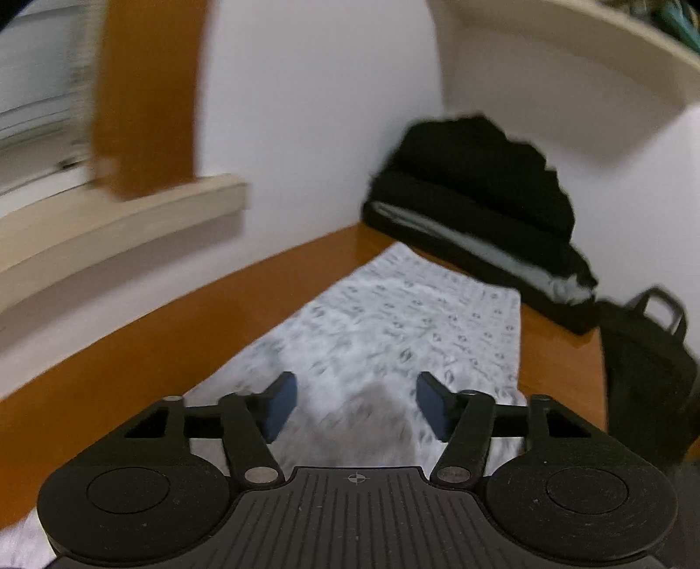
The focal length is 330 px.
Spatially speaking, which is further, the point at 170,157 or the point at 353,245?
the point at 353,245

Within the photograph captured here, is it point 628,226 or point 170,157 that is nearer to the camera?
point 170,157

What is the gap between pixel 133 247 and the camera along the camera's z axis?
6.72 inches

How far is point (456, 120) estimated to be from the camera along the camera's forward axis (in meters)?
0.454

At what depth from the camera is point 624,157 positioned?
18.15 inches

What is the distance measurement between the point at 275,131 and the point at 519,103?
0.540 meters

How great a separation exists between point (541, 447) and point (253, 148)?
30.3 centimetres

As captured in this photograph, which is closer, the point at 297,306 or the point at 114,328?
the point at 114,328

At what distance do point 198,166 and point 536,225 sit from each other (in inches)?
16.10

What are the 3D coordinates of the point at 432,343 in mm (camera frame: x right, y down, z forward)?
(62, 40, 273)

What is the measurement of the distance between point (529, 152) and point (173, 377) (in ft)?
1.820

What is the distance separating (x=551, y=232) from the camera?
15.44 inches

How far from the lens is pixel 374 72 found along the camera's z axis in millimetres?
357

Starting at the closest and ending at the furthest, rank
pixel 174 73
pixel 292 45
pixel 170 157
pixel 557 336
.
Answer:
pixel 174 73
pixel 170 157
pixel 292 45
pixel 557 336

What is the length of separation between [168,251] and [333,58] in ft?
0.869

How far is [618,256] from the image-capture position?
55.4 centimetres

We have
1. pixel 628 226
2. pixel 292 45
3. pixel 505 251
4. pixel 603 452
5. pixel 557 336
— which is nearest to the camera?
pixel 603 452

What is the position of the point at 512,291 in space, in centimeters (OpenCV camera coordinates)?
(18.9, -0.7, 37.5)

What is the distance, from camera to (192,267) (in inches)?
10.38

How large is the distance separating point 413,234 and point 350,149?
14.1cm

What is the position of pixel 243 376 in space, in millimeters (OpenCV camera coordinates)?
(-77, 53, 207)

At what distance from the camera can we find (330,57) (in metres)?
0.287

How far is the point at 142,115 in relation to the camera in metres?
0.155
